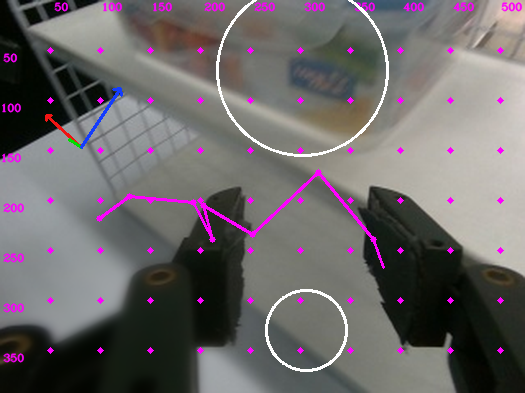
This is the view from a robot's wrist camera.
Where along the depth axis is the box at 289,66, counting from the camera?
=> 0.146 m.
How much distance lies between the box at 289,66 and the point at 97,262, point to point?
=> 0.315 m.
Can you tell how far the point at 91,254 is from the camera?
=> 0.380 m.
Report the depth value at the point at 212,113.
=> 0.184 m.
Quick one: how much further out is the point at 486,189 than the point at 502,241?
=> 0.031 m.
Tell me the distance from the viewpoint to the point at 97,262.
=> 0.373 m.
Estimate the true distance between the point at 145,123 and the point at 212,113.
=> 0.375 m.
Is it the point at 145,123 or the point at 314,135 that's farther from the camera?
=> The point at 145,123.
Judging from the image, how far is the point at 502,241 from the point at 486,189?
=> 0.039 m.
